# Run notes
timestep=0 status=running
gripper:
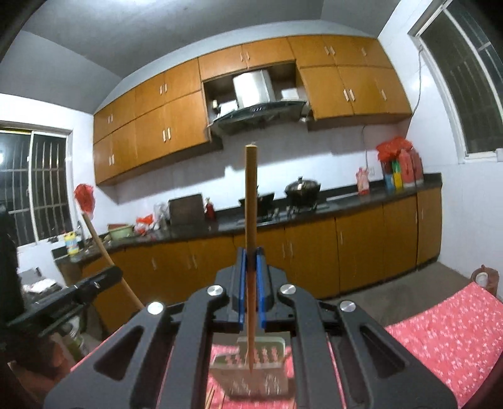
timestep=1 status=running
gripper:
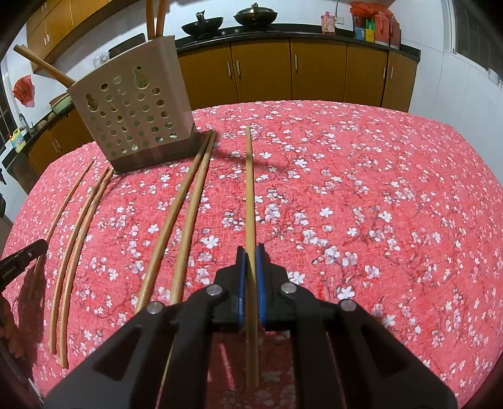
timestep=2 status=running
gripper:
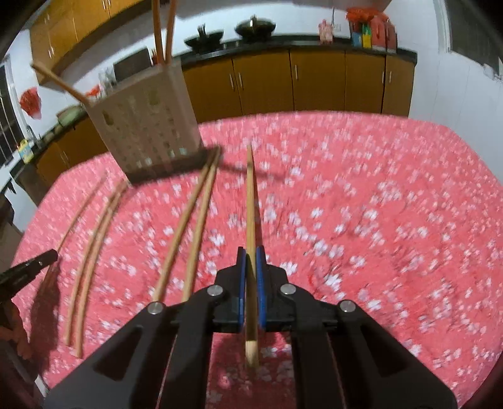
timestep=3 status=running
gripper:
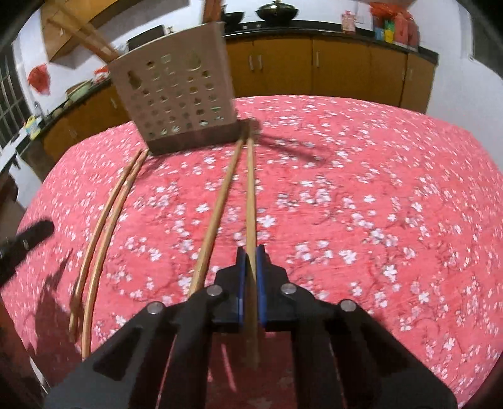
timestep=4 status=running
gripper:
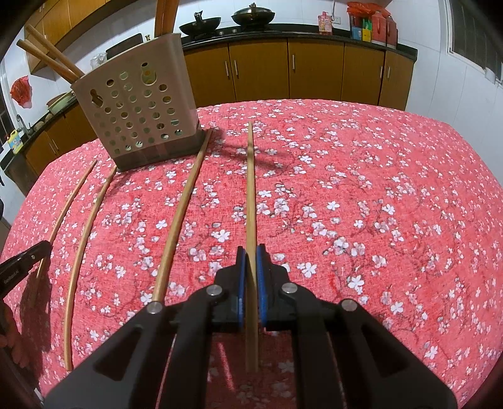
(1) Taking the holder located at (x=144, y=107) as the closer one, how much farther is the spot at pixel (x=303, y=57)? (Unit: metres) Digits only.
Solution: 0.81
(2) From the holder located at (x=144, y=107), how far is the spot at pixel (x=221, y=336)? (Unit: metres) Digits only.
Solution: 0.22
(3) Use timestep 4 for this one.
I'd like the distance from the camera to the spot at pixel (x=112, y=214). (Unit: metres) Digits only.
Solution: 0.17
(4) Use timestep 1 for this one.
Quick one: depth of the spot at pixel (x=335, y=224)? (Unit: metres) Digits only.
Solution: 0.14
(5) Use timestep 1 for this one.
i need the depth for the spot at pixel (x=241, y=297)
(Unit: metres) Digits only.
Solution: 0.07
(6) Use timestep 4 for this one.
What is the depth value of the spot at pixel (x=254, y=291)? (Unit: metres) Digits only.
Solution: 0.11
